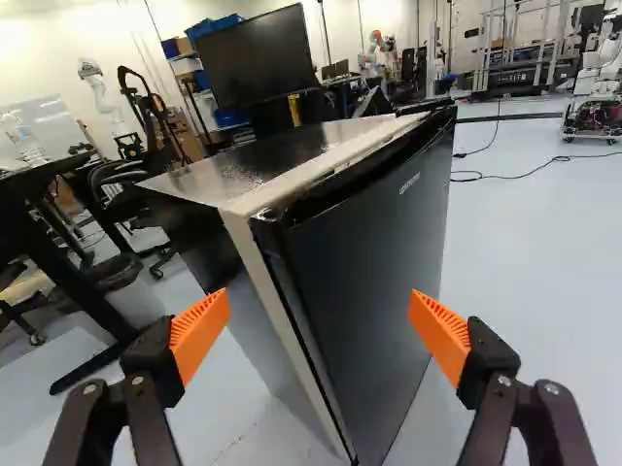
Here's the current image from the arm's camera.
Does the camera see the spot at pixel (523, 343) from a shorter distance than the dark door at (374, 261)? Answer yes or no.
no
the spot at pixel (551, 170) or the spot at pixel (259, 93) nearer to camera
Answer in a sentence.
That's the spot at pixel (551, 170).
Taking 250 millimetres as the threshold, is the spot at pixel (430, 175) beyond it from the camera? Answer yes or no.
yes
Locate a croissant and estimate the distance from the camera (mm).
I'd need a view that shows the croissant, and this one doesn't.
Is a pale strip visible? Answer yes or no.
yes
